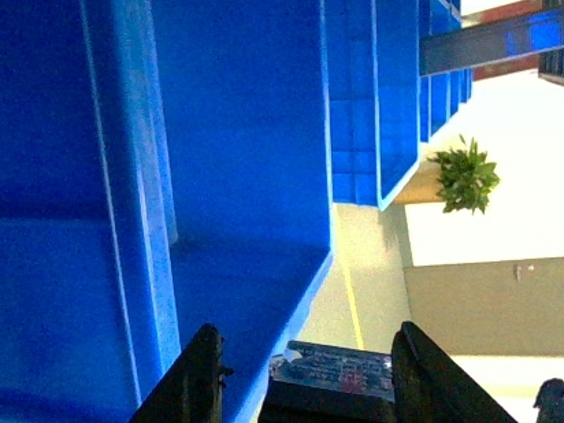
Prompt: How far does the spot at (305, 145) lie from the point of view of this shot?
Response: About 51.4 cm.

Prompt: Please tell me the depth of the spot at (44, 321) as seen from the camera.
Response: About 22.6 cm.

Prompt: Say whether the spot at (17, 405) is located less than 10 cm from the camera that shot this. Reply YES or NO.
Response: NO.

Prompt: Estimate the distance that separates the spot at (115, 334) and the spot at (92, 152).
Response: About 7.5 cm.

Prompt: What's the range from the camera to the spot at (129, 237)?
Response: About 19.7 cm.

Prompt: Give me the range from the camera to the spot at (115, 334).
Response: About 21.6 cm.

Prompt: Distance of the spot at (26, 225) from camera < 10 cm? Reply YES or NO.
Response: NO.

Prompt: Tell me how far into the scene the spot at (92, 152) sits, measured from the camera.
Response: About 19.3 cm.

